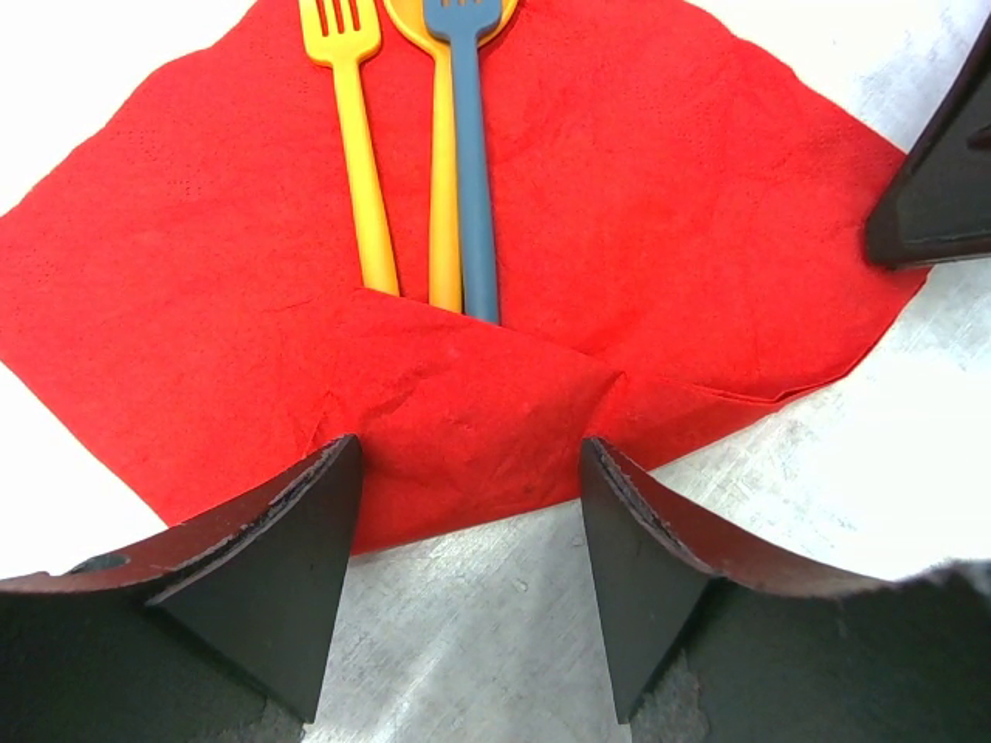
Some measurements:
Question: Does the red paper napkin @ (683, 194) lie to the left of the gripper? Write 1 for yes and 0 for no.
Answer: 0

Question: Straight-line distance from the fingertips of the gripper to the yellow fork @ (338, 50): at most 0.2 m? Write 1 for yes and 0 for no.
Answer: 1

Question: Toward the red paper napkin @ (683, 194): must the spoon @ (442, 293) shift left or right in the frame?
Answer: Right.

Question: Which way does the blue fork @ (452, 27) have to go in the picture to reach the spoon @ (442, 293)? Up or down?
Answer: Down.

